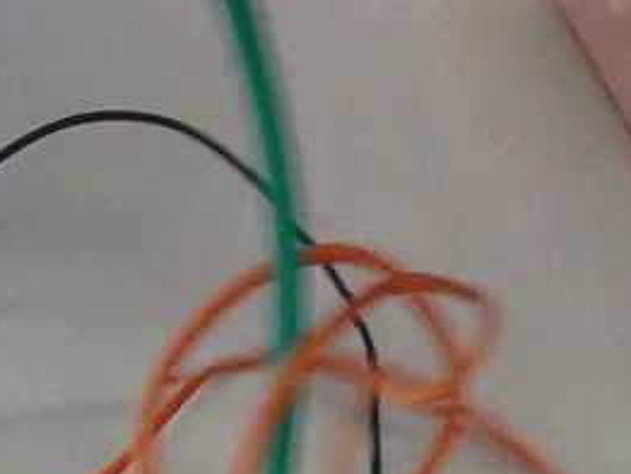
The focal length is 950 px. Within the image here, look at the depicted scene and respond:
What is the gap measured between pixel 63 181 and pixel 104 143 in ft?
0.043

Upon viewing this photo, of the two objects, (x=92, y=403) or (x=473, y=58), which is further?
(x=473, y=58)

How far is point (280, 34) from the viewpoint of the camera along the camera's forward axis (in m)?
0.224

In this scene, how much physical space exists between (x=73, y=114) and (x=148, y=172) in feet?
0.072

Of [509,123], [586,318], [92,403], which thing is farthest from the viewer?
[509,123]

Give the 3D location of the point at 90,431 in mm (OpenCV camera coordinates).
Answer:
(-39, 34, 161)

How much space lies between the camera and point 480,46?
0.760 feet

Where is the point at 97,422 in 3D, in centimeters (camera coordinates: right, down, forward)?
(-3.8, 3.2, 16.3)

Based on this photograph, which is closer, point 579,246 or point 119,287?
point 119,287

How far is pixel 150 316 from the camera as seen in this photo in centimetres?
17.6

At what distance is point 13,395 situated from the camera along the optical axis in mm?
163

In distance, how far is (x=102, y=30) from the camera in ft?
0.711

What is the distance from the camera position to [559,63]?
0.232 m

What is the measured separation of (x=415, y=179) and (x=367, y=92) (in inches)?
1.01

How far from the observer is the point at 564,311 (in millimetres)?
191

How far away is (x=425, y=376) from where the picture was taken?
0.178 meters

